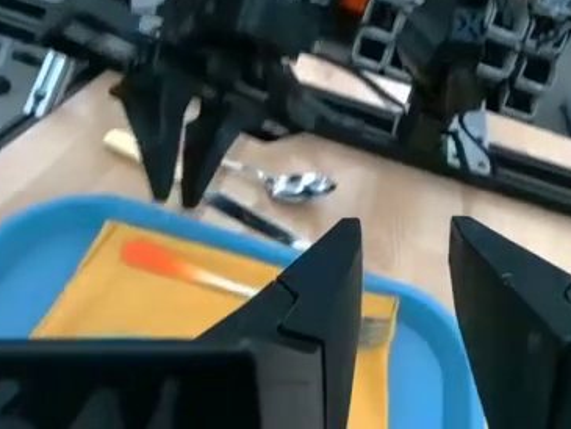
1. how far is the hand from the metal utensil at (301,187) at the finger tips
36.7 centimeters, roughly.
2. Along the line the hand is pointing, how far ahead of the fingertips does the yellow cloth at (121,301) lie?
Still 18.9 centimeters.
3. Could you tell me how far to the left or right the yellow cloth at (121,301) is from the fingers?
From here, 17.1 centimeters left.
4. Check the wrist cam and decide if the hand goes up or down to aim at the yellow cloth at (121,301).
Down, in the image.
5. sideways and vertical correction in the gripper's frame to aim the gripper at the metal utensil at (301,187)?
You'd move 6.1 centimeters left and 14.2 centimeters down.
